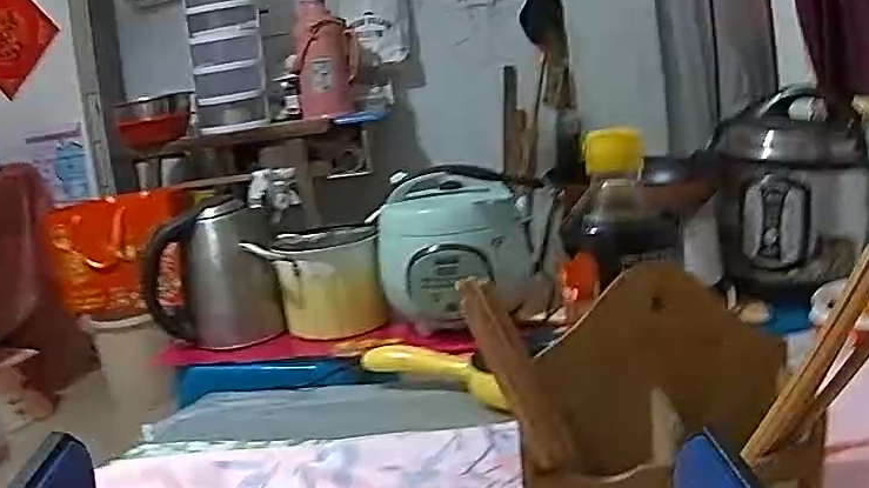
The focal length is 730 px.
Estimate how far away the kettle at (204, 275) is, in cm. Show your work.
Actual size: about 19.9 cm
Endpoints: (141, 285), (268, 266)
Apparent size = sqrt((268 - 141)^2 + (285 - 266)^2) = 128 px
Distance from the camera = focal length * actual size / apparent size = 730 * 19.9 / 128 = 113.5 cm
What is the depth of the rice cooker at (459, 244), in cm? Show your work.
Actual size: about 20.6 cm
Endpoints: (379, 266), (523, 227)
Apparent size = sqrt((523 - 379)^2 + (266 - 227)^2) = 149 px
Distance from the camera = focal length * actual size / apparent size = 730 * 20.6 / 149 = 100.9 cm
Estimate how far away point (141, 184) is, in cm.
243.3
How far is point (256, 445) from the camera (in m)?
0.688
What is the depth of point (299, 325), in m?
1.064
